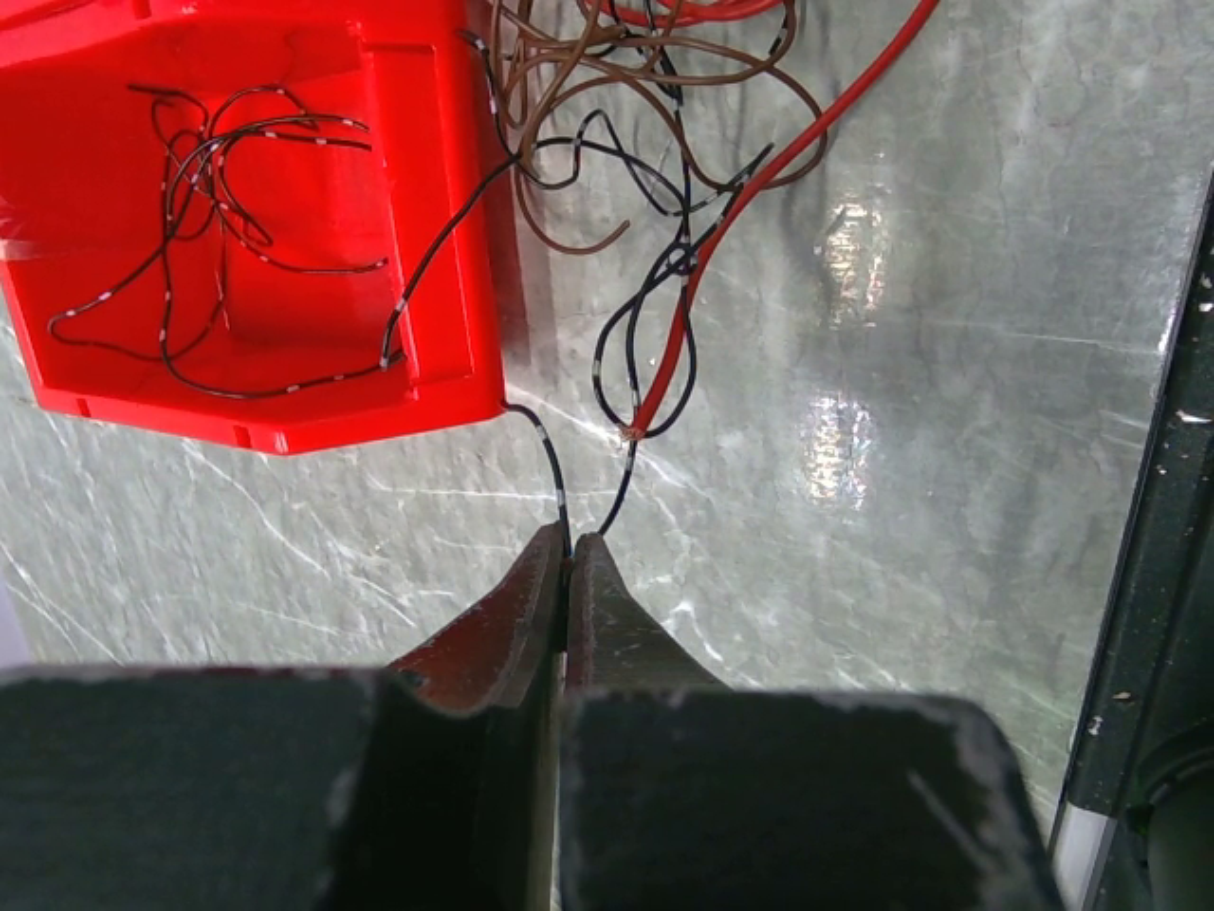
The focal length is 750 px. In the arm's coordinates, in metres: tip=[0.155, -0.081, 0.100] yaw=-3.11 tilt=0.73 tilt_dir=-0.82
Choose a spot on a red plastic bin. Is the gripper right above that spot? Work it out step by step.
Red plastic bin: pixel (389, 65)
Where the gripper would land: (744, 428)
Error right in the picture ≈ -0.087 m
Error up in the picture ≈ 0.099 m
Picture right, in the arm's axes = (cos(yaw), sin(yaw)) = (cos(-3.11), sin(-3.11)) = (-1.000, -0.032)
Picture up, in the arm's axes = (-sin(yaw), cos(yaw)) = (0.032, -1.000)
Move = error right × picture right + error up × picture up = -0.087 × (-1.000, -0.032) + 0.099 × (0.032, -1.000) = (0.090, -0.096) m
Goal = tip + move = (0.155, -0.081) + (0.090, -0.096) = (0.245, -0.177) m
Distance to move = √(0.090² + (-0.096)²) = 0.132 m
Lined up (within 0.02 m)? 0.132 ≥ 0.02, so no
